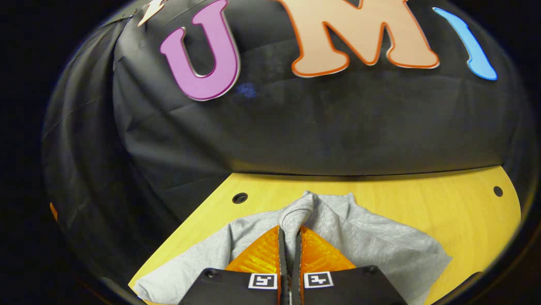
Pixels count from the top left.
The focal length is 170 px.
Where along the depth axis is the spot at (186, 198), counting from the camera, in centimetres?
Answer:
That's 70 cm.
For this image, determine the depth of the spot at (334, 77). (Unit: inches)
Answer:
12 in.
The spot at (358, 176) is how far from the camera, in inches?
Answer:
Roughly 18 in from the viewpoint.
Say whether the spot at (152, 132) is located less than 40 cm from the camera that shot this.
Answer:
No
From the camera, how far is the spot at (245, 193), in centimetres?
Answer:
55 cm.
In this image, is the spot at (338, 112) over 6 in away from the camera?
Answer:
Yes
